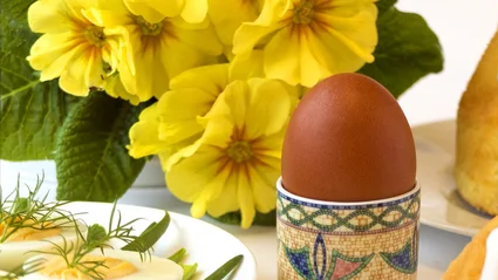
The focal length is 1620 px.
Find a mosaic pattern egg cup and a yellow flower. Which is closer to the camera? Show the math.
Mosaic pattern egg cup: at (346, 255), depth ≈ 54.8 cm
Yellow flower: at (237, 152), depth ≈ 61.3 cm
Compare the depths: 54.8 < 61.3
Answer: mosaic pattern egg cup
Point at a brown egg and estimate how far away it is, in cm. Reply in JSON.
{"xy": [348, 143], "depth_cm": 53.8}
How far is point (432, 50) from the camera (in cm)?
67.4
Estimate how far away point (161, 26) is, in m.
0.606
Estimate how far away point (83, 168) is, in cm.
63.7
